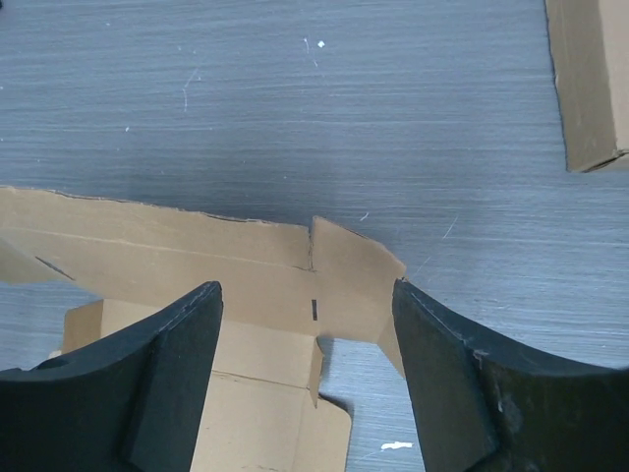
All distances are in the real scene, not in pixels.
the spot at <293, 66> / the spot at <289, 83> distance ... 21mm
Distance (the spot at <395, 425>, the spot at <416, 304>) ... 346mm
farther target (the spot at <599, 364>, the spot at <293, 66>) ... The spot at <293, 66>
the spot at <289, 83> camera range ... 454mm
